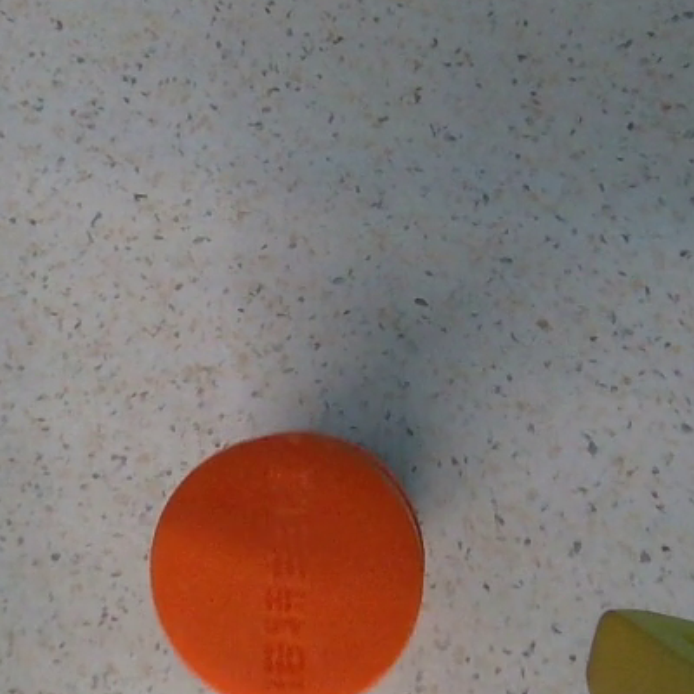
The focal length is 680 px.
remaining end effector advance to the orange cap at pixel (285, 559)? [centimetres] 2.8 centimetres.
